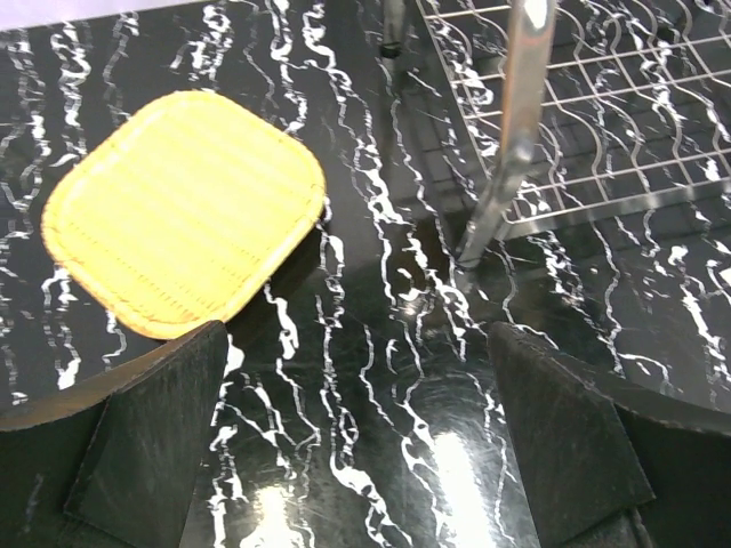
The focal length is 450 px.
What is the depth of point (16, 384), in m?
0.351
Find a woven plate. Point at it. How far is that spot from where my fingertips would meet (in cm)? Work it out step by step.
Where the fingertips would meet: at (361, 336), depth ≈ 14.9 cm
Woven plate: at (174, 222), depth ≈ 37.9 cm
Ahead = object depth - fingertip depth = 37.9 - 14.9 = 23.0 cm
Right of the fingertips ≈ -16.3 cm
Down from the fingertips ≈ -6.7 cm
Total distance = √(ahead² + right² + down²) = √(23.0² + (-16.3)² + (-6.7)²) = 29.0 cm
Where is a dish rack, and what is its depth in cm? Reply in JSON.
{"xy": [615, 86], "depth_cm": 46.5}
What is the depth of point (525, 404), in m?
0.118
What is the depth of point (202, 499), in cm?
32.3
